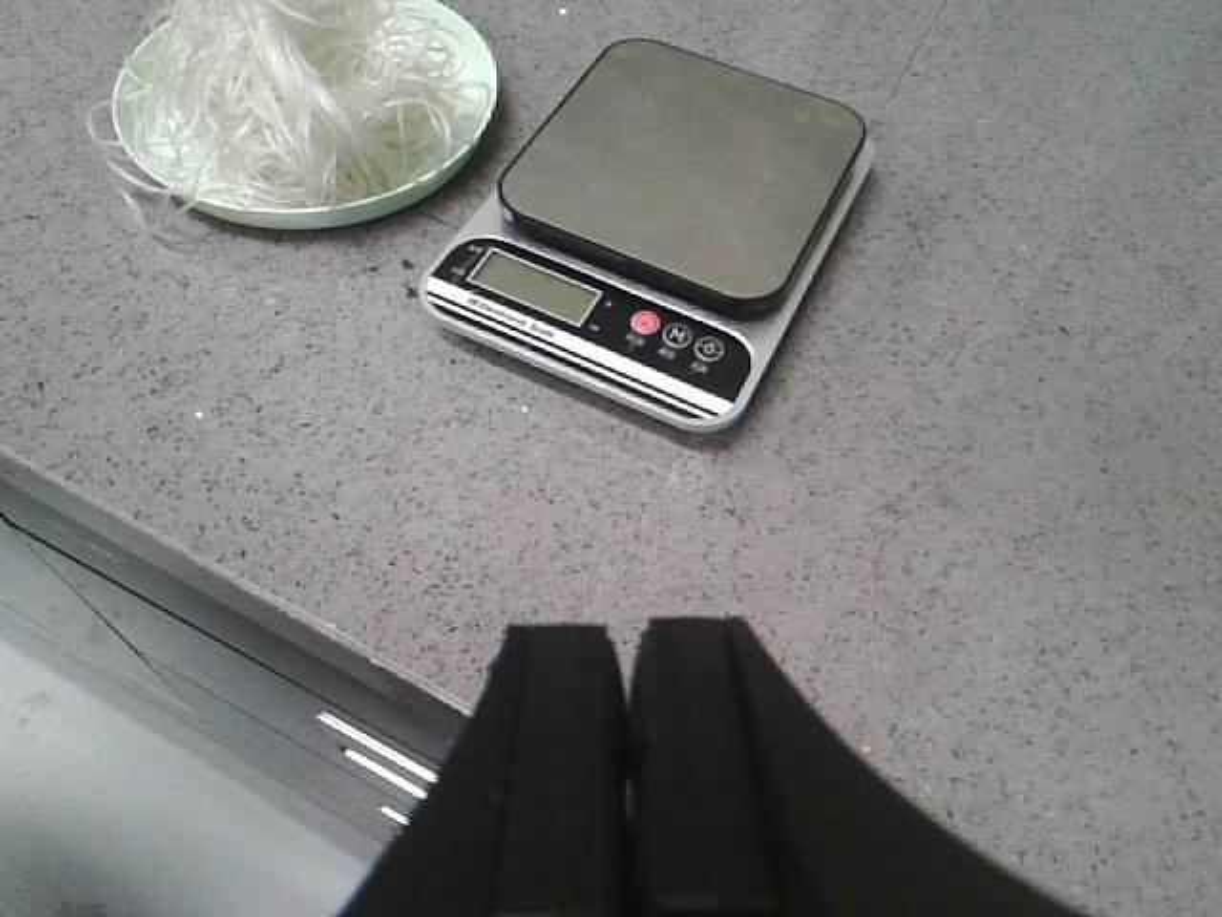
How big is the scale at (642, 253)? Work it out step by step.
Real size ≈ 14.2 cm
Edges: (520, 153), (805, 296)
Apparent size = sqrt((805 - 520)^2 + (296 - 153)^2) = 319 px
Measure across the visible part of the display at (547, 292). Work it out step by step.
Real size ≈ 5.3 cm
Edges: (480, 264), (589, 309)
Apparent size = sqrt((589 - 480)^2 + (309 - 264)^2) = 118 px
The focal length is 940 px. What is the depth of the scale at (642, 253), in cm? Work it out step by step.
Distance from the camera = focal length * real size / apparent size = 940 * 14.2 / 319 = 41.8 cm
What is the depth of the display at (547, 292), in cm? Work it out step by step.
Distance from the camera = focal length * real size / apparent size = 940 * 5.3 / 118 = 42.2 cm
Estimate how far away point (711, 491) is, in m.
0.372
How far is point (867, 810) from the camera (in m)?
0.075
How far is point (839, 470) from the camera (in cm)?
38.1
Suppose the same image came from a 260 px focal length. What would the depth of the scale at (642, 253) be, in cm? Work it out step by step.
Distance from the camera = focal length * real size / apparent size = 260 * 14.2 / 319 = 11.6 cm
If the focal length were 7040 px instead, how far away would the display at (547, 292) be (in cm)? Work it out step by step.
Distance from the camera = focal length * real size / apparent size = 7040 * 5.3 / 118 = 316.2 cm
